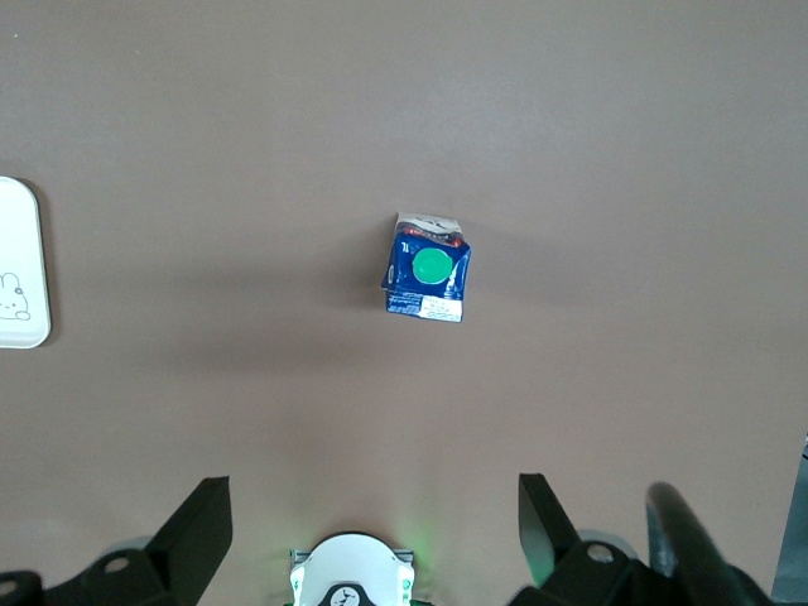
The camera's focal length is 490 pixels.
From the image, the width of the green cap is estimated at 3.5 centimetres.
